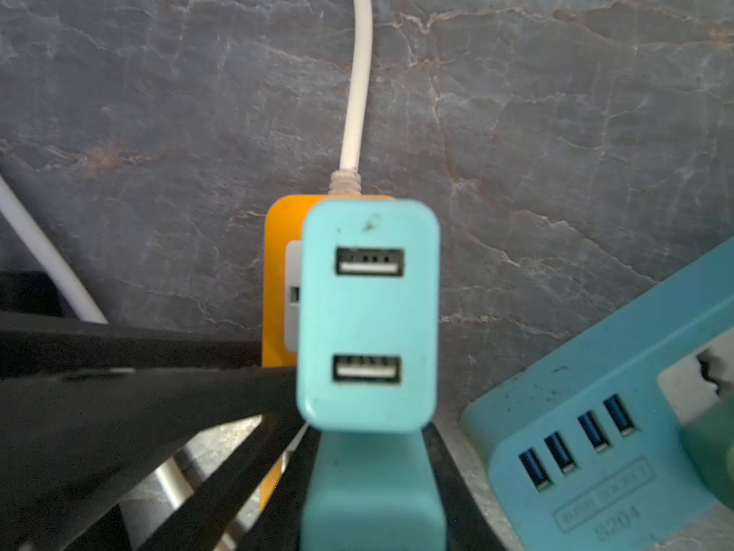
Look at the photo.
Q: Say the depth of the teal adapter @ (366, 315). I need it in cm. Digits only.
A: 5.6
Q: Can you tell how far the surface at (232, 146) is from the camera? I need it in cm. Digits only.
A: 13.4
Q: Is the separation between the surface at (572, 109) and the camera under 8.1 cm?
A: no
Q: what depth is the blue power strip @ (591, 430) at
I need it in cm. Digits only.
A: 10.1
